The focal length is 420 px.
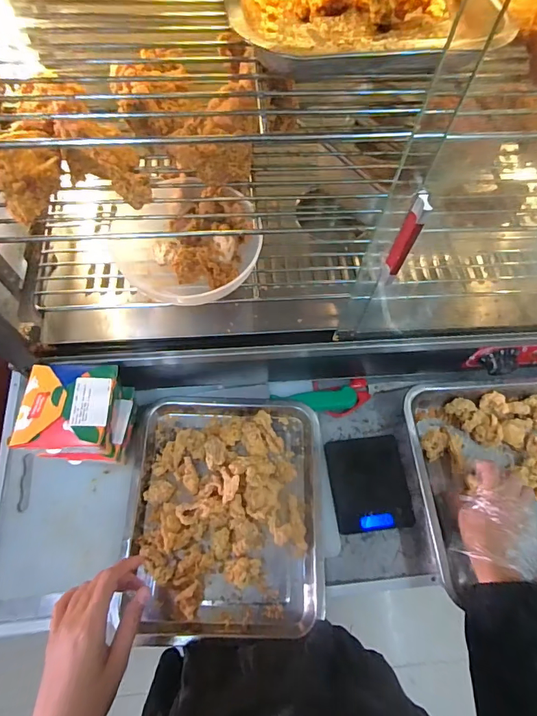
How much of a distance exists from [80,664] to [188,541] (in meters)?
0.212

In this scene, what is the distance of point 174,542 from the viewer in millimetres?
519

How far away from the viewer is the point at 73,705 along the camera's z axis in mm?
316

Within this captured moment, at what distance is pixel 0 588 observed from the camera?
1.767 feet

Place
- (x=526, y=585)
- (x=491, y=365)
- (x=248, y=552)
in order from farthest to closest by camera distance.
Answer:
(x=491, y=365) > (x=248, y=552) > (x=526, y=585)

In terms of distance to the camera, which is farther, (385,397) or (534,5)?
(385,397)

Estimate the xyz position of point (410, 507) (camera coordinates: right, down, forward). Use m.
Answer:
(0.193, 0.203, 0.576)

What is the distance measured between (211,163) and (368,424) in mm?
423

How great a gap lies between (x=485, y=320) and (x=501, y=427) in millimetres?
182

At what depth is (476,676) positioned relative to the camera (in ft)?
1.485

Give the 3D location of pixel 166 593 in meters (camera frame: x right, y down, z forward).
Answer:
(-0.126, 0.292, 0.523)

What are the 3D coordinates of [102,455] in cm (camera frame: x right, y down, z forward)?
(-20.2, 11.9, 51.4)

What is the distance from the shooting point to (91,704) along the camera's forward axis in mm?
321

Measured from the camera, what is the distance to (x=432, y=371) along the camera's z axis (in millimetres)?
659

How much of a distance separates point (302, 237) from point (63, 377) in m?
0.366

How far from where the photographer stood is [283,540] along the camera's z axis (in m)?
0.533

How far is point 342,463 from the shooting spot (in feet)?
1.962

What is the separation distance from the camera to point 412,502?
23.29 inches

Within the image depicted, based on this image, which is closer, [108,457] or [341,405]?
[108,457]

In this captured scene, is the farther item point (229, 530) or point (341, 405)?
point (341, 405)

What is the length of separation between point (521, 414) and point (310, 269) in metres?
0.375

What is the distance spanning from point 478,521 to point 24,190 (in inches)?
23.77

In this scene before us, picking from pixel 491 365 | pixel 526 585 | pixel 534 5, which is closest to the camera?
pixel 534 5
